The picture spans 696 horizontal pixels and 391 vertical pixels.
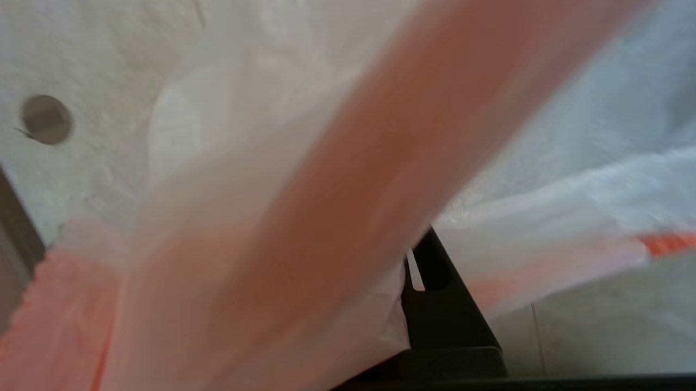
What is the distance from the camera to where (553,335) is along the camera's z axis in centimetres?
50.4

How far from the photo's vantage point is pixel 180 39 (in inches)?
15.74

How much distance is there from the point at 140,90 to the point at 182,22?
0.094m

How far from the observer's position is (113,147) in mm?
435

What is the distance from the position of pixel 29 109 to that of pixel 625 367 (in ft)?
2.841

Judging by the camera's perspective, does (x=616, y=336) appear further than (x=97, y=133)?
Yes

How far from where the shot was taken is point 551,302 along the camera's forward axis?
1.612 feet

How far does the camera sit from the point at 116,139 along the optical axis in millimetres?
432

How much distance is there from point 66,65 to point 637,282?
2.544ft

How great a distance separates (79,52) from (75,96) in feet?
0.168

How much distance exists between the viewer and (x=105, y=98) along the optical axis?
418 mm

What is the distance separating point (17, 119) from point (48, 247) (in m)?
0.169

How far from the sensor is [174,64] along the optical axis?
1.337 ft

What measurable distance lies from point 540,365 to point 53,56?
2.463ft

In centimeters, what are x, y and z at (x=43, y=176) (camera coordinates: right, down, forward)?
(-38.4, -2.9, 44.3)

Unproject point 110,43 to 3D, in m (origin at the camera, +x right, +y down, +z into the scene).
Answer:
(-0.270, -0.177, 0.400)

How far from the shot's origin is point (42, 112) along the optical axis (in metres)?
0.421

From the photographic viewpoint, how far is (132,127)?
42.8 cm

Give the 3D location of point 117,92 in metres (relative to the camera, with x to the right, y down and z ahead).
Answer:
(-0.272, -0.126, 0.416)
